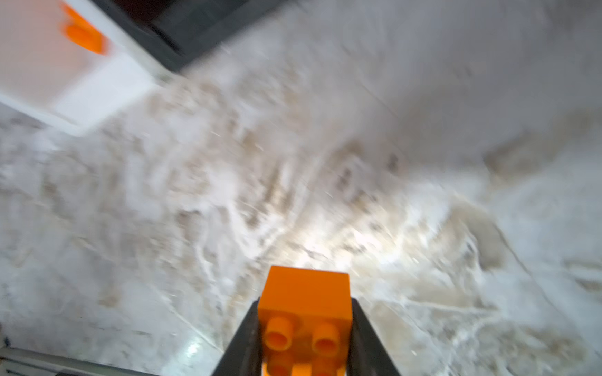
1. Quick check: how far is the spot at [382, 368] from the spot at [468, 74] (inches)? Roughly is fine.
6 in
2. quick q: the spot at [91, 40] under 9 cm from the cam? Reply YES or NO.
NO
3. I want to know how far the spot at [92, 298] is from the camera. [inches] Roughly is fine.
12 in
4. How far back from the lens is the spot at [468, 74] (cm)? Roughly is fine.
12 cm
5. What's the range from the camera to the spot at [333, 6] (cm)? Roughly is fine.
14 cm
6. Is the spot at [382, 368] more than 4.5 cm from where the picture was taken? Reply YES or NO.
YES
